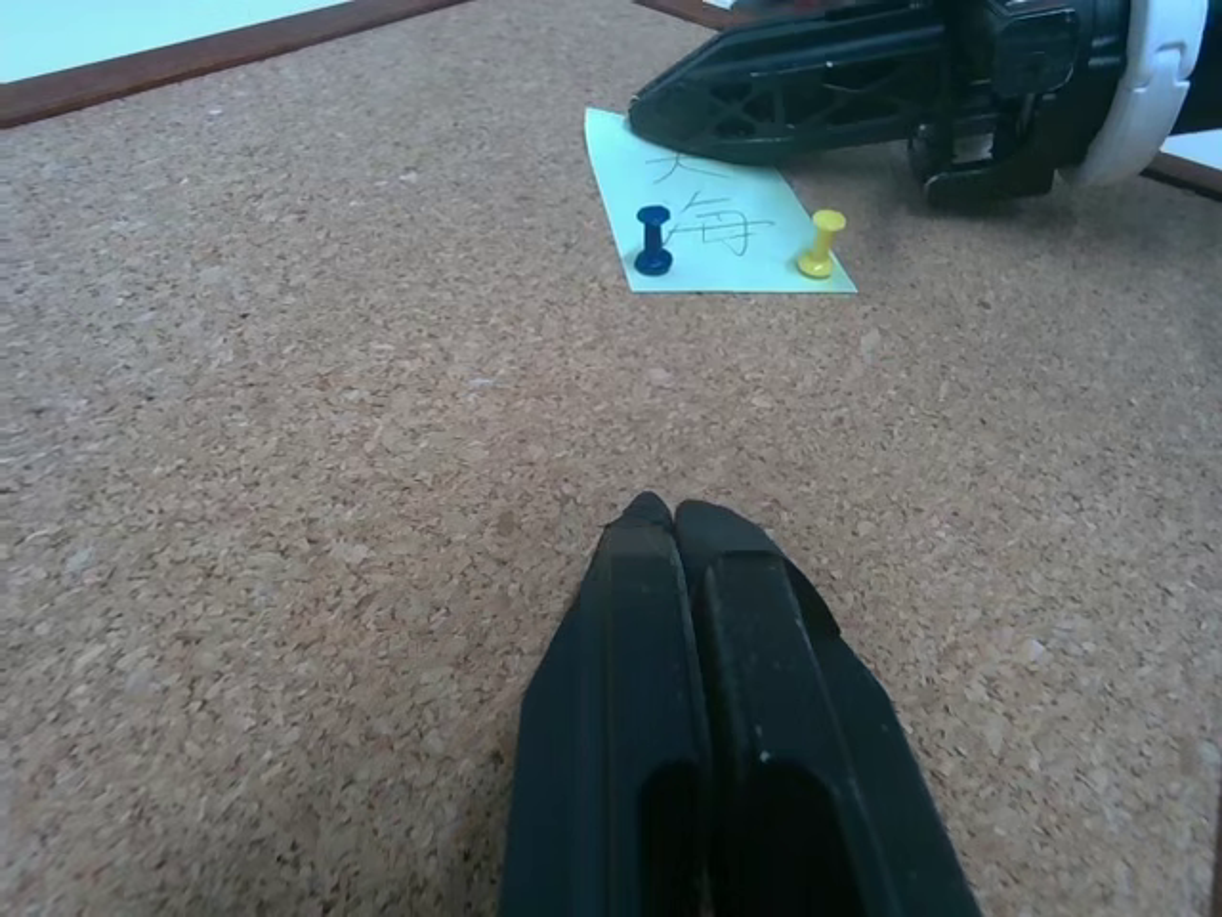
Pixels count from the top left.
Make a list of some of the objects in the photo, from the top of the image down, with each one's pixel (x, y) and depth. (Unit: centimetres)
- light green paper note: [732, 228]; 17.6 cm
- yellow push pin: [818, 260]; 16.5 cm
- blue push pin: [653, 260]; 15.9 cm

